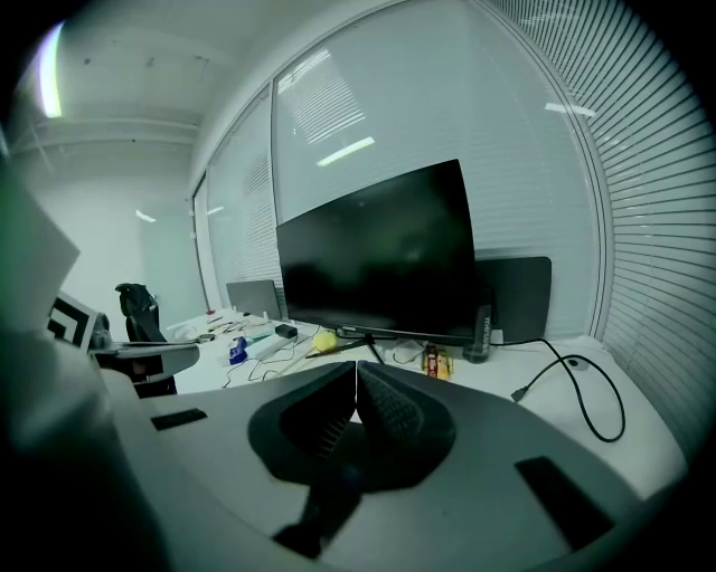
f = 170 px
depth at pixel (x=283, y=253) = 576 millimeters
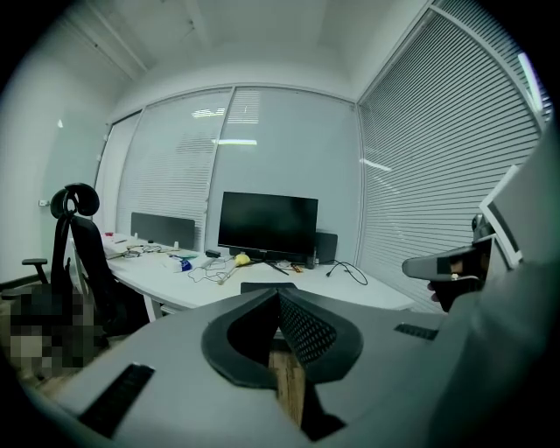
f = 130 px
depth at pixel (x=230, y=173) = 961 millimeters
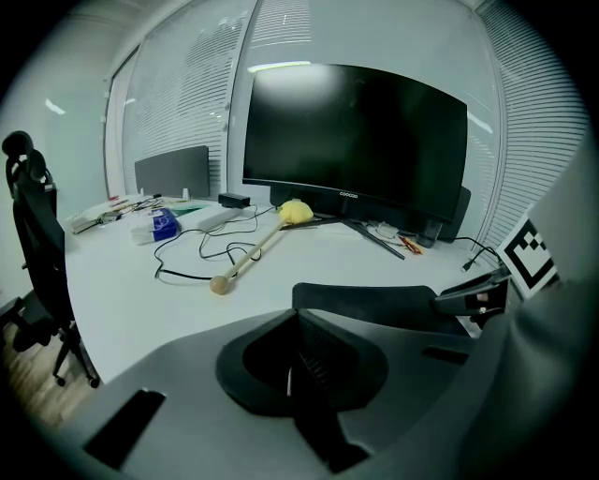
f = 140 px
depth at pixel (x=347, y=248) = 314 millimeters
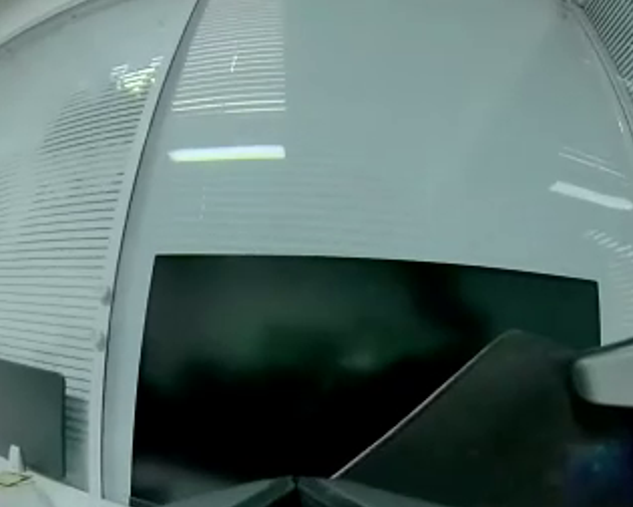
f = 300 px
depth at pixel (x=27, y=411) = 423 millimeters
